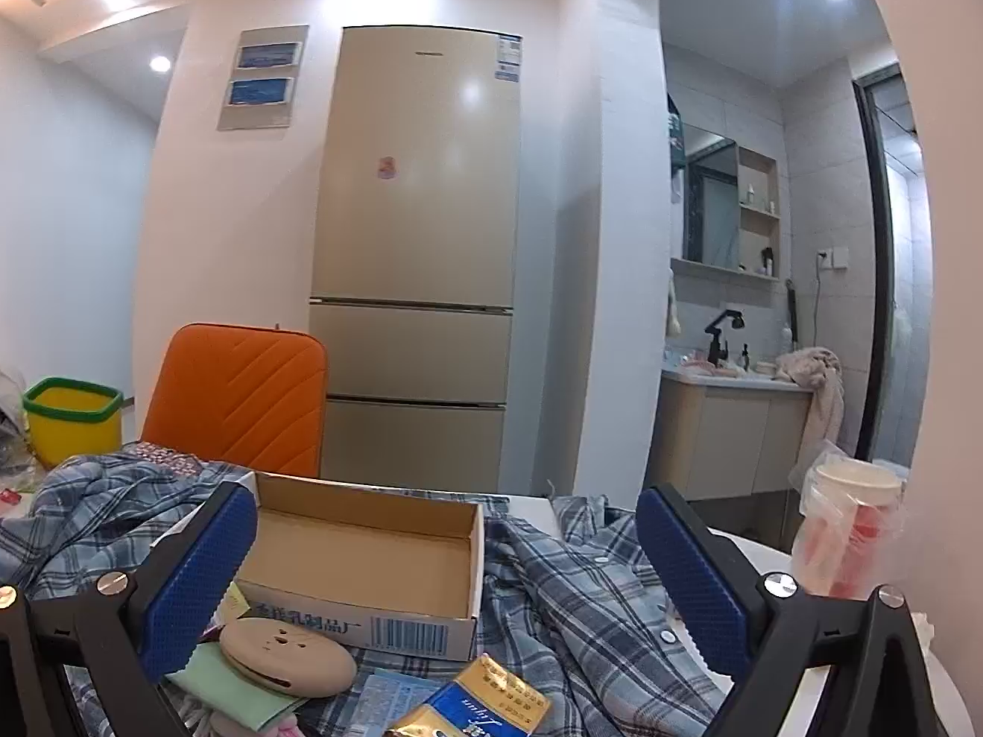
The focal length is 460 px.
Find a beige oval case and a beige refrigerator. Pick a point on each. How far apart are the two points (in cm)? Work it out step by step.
Beige oval case: pixel (288, 659), depth ~ 19.6 cm
Beige refrigerator: pixel (411, 292), depth ~ 113.3 cm
Difference in the image plane ~ 31.5 cm
Depth difference = 113.3 - 19.6 = 93.7 cm
Straight-line distance = sqrt(difference in the image plane**2 + depth difference**2) = sqrt(31.5**2 + 93.7**2) = 98.9 cm
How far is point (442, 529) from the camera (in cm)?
42.4
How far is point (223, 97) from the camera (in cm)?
152.1
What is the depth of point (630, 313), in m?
1.246
